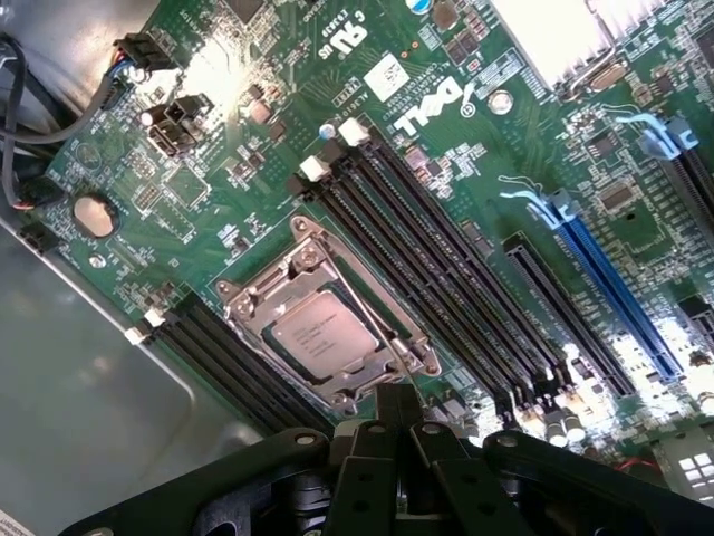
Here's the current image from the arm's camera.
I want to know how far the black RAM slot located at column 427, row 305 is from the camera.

0.195 meters.

